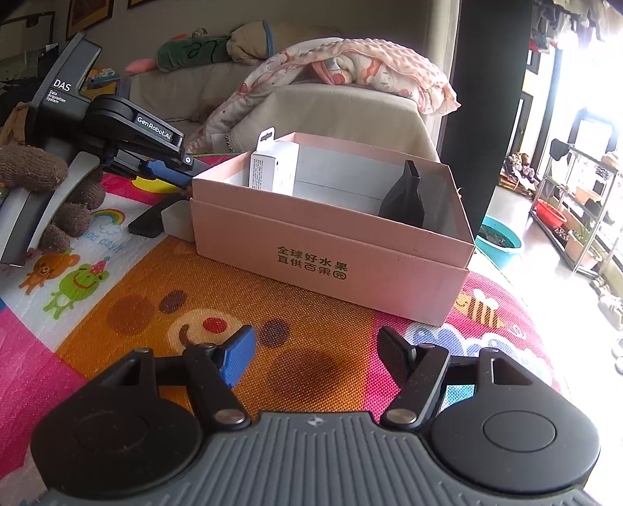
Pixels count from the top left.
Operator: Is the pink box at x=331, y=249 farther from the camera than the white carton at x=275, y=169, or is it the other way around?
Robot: Between the pink box at x=331, y=249 and the white carton at x=275, y=169, the more distant from the lens is the white carton.
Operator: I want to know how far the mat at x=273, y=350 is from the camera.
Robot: Along the camera's viewing axis, the mat at x=273, y=350 is 0.163 metres out.
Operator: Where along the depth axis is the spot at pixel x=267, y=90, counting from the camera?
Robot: Seen from the camera, the spot at pixel x=267, y=90 lies at a depth of 0.462 metres.
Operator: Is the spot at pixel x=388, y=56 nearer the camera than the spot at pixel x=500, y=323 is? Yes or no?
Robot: No
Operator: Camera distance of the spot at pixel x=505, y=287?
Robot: The spot at pixel x=505, y=287 appears at a camera distance of 0.242 metres.
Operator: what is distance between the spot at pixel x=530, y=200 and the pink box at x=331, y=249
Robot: The distance from the spot at pixel x=530, y=200 to the pink box at x=331, y=249 is 3.207 metres.
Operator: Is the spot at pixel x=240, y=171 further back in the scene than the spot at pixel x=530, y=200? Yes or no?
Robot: No
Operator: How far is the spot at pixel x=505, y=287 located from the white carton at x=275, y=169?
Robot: distance from the spot at pixel x=505, y=287 to the white carton at x=275, y=169 is roughly 0.246 metres
